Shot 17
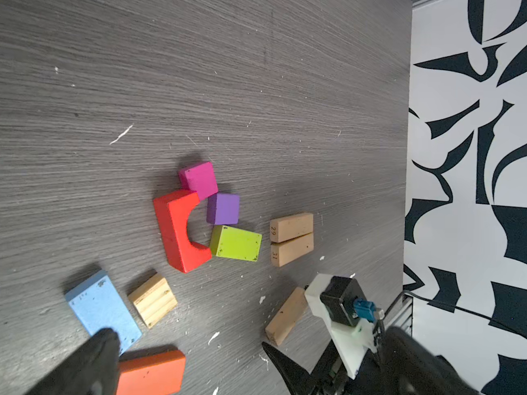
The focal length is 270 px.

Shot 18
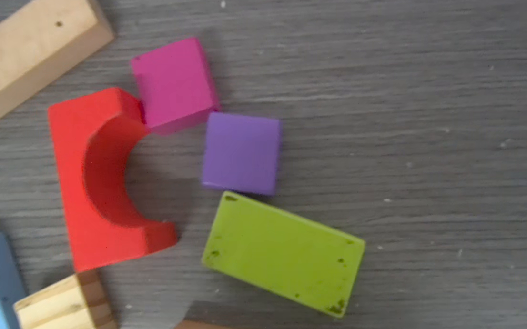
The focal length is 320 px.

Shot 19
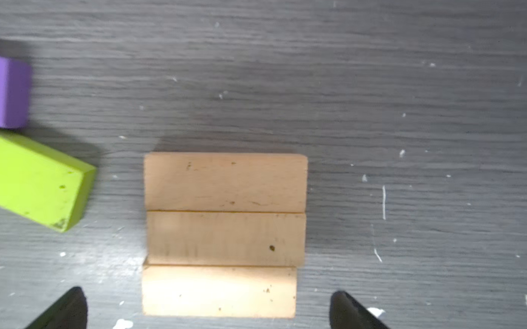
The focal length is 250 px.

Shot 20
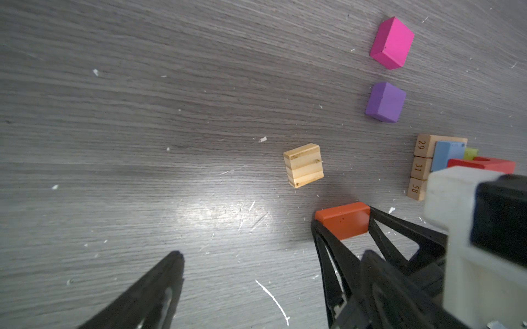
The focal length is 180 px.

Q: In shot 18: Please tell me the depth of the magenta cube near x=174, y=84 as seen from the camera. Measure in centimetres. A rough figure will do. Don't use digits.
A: fourteen centimetres
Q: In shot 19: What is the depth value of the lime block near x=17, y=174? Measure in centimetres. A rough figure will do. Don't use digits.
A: ten centimetres
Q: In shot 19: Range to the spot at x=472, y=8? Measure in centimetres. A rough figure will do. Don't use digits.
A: fourteen centimetres
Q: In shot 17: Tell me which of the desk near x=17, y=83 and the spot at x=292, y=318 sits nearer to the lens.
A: the desk near x=17, y=83
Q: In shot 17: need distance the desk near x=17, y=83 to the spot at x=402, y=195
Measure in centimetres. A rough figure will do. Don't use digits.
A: seventy-three centimetres
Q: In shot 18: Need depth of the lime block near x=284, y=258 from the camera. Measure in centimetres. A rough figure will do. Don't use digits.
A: twelve centimetres
